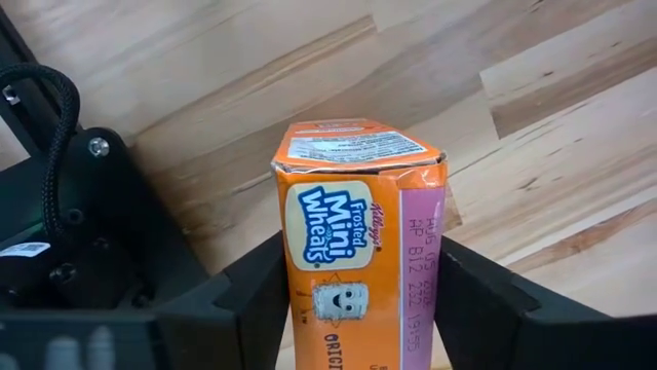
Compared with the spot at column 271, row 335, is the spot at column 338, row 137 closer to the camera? no
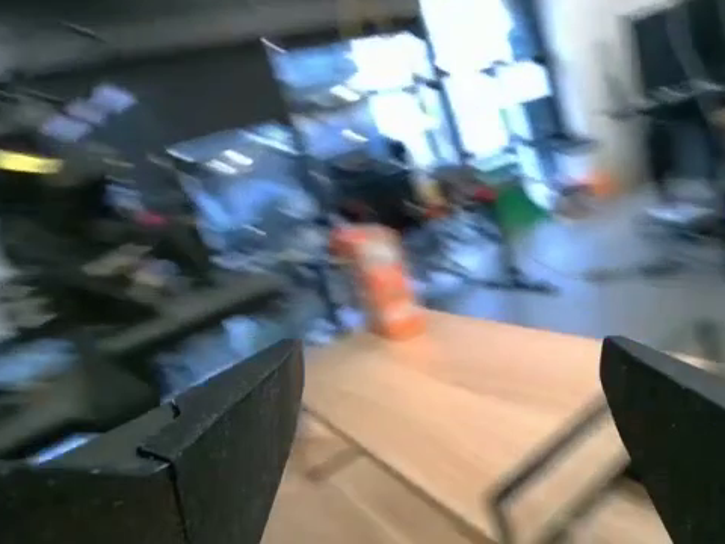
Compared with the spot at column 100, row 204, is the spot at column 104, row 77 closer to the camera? no
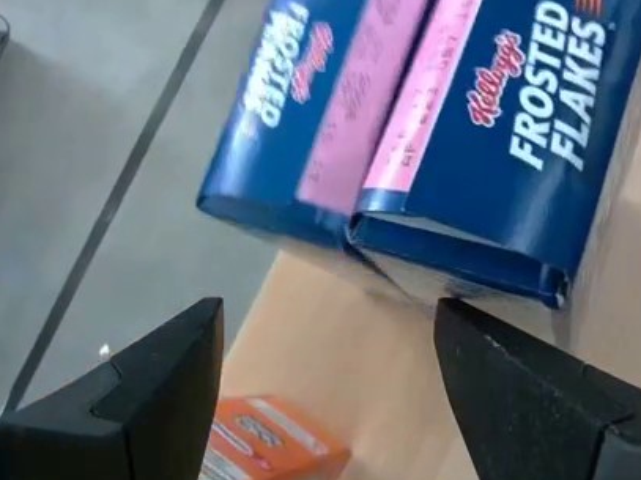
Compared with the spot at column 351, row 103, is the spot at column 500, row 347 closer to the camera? yes
